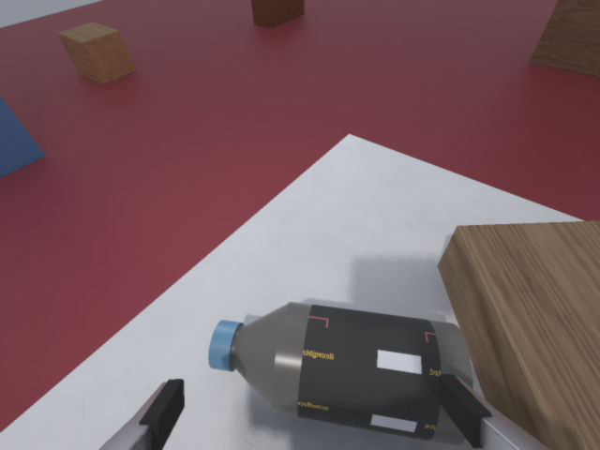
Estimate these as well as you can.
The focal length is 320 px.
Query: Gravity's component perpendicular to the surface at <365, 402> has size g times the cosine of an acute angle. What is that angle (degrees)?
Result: 50
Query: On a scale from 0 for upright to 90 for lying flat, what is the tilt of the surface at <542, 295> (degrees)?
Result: 90
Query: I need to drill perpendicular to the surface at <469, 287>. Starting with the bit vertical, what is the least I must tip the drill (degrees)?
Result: 90
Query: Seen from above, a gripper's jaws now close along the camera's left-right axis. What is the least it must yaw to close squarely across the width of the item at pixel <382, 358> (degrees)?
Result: 78
